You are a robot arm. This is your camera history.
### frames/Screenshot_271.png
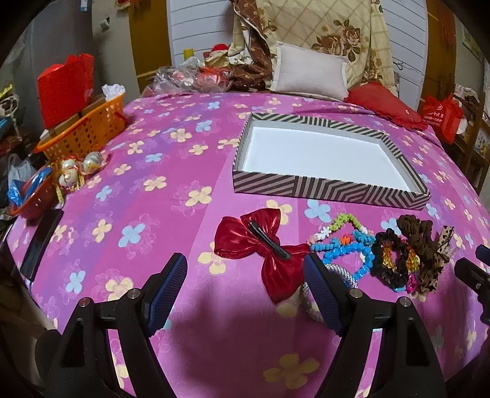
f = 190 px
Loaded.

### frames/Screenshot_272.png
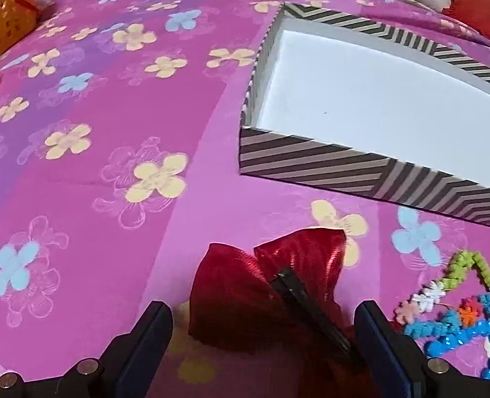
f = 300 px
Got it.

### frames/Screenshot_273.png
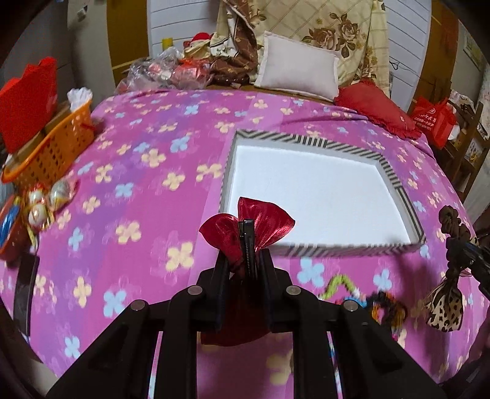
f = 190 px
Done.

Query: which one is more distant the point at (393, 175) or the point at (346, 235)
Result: The point at (393, 175)
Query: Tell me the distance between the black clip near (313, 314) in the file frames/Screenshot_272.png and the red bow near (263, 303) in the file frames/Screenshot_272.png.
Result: 2.0 cm
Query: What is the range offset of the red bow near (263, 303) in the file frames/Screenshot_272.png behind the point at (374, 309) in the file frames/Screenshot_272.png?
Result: 2.2 cm
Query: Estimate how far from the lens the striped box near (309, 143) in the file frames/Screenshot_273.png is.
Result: 32.9 cm
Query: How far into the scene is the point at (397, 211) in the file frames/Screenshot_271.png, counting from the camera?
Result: 21.7 cm
